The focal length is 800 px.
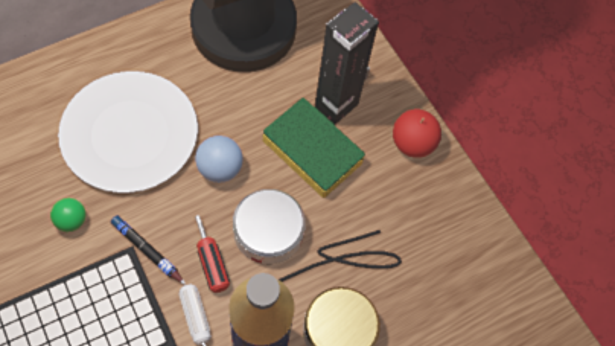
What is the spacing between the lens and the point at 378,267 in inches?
37.44

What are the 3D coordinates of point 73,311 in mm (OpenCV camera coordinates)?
(-259, 153, 897)

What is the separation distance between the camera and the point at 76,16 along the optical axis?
1377 millimetres

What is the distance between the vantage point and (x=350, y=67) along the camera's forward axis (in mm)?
916

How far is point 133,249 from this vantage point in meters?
0.93

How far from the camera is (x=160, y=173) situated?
3.197 feet

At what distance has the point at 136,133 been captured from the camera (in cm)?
100.4

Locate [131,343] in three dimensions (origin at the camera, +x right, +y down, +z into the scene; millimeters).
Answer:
(-192, 186, 883)

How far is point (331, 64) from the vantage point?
3.038 feet

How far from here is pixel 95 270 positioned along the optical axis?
0.92m

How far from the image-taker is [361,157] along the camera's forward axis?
0.98m
